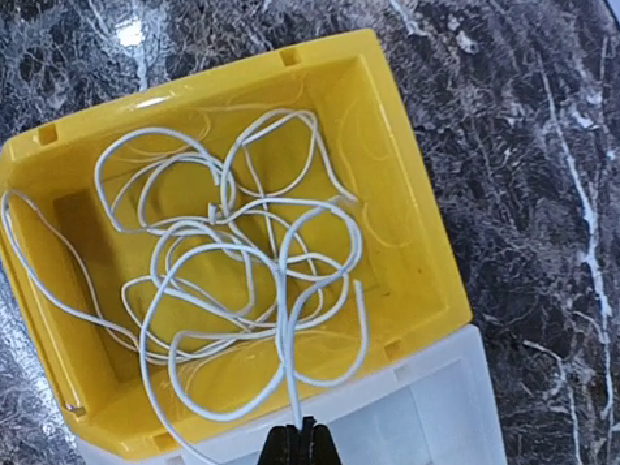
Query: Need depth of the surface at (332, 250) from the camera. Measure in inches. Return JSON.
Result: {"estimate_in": 8.9}
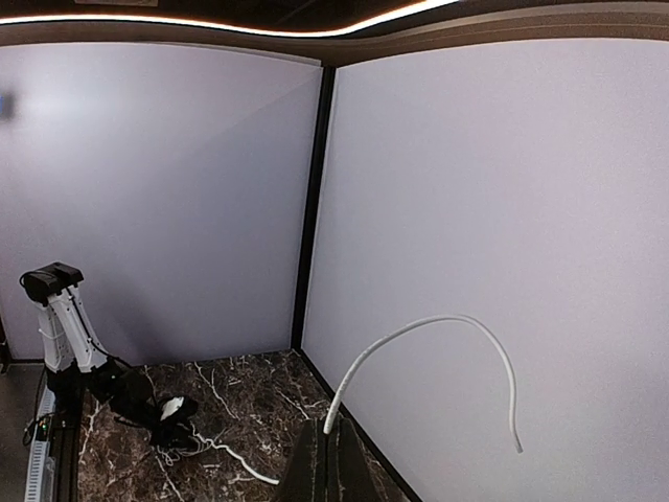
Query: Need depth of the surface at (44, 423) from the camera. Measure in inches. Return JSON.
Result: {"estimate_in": 25.4}
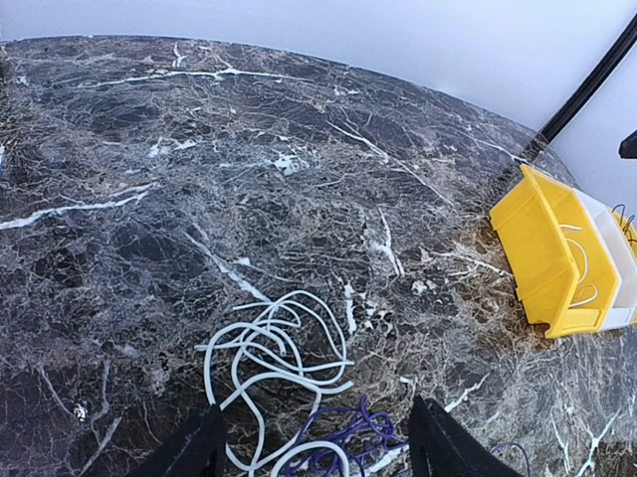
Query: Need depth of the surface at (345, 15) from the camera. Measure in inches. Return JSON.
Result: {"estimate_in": 17.2}
